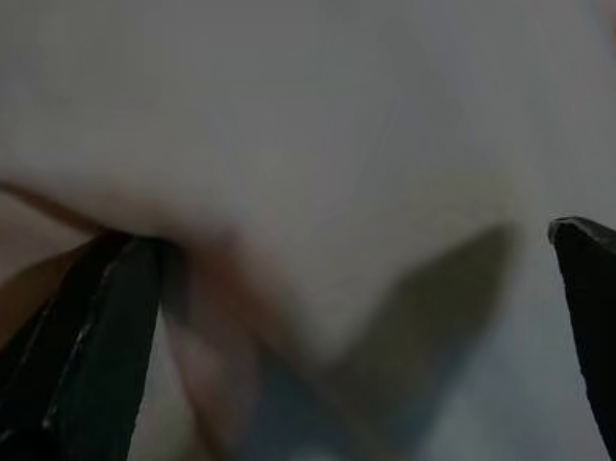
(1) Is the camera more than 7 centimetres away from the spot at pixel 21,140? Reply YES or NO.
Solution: YES.
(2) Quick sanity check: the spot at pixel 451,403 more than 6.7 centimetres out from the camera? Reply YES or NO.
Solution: YES.
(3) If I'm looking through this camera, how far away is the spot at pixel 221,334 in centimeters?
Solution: 10.7
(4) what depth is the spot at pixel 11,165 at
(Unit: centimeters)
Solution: 8.8
